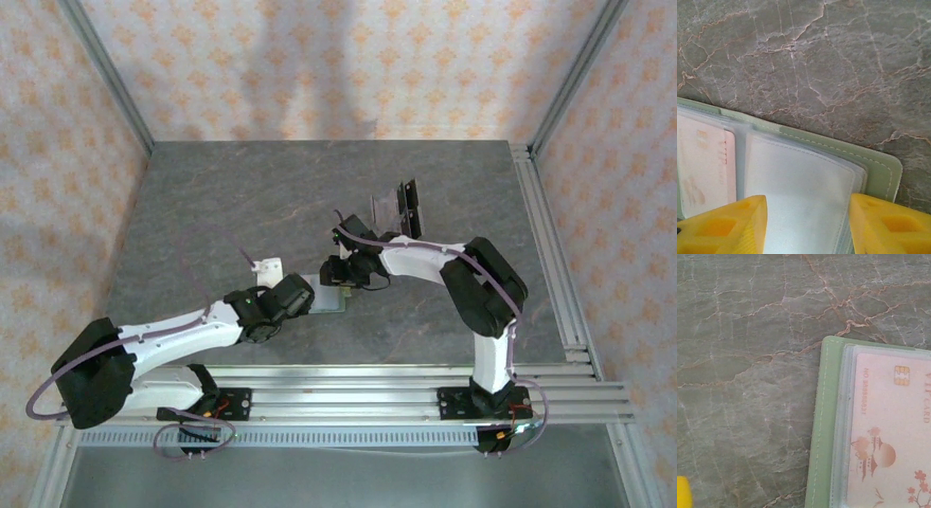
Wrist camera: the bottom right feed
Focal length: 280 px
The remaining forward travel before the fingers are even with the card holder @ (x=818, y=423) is 6.0 cm.
